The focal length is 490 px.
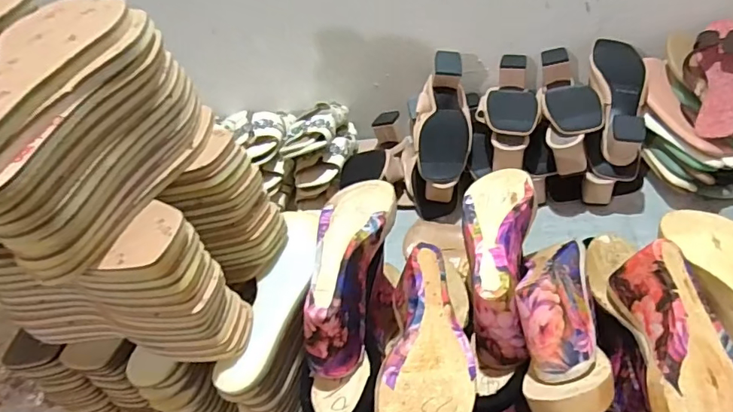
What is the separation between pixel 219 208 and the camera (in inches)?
21.17

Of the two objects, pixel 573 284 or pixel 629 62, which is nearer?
pixel 573 284

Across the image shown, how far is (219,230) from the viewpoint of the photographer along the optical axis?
542 millimetres

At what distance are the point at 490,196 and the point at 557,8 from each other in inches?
19.04

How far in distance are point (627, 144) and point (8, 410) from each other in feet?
3.18

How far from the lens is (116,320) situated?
503mm

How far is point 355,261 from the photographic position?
538mm

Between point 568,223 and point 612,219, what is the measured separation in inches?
2.82

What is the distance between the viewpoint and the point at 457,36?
0.90 meters

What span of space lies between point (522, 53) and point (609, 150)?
0.865ft

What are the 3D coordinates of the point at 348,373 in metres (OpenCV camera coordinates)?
(-0.017, 0.177, 0.523)

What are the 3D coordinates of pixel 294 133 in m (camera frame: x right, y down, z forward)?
(-0.121, -0.127, 0.897)

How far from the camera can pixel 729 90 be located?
2.358 feet

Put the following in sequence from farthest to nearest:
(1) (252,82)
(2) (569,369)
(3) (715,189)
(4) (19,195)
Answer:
(1) (252,82), (3) (715,189), (2) (569,369), (4) (19,195)

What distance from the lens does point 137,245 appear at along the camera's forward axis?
433mm

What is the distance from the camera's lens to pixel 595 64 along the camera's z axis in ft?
2.63

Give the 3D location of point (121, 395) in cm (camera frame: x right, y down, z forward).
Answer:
(-28.9, 22.8, 63.1)

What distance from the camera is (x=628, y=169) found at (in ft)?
2.46

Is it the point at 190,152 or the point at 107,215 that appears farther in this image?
the point at 190,152

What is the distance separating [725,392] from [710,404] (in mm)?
18

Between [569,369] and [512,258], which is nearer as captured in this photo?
[569,369]

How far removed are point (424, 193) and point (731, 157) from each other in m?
0.49

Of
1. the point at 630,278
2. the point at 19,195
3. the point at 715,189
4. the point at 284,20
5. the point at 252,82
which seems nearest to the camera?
the point at 19,195
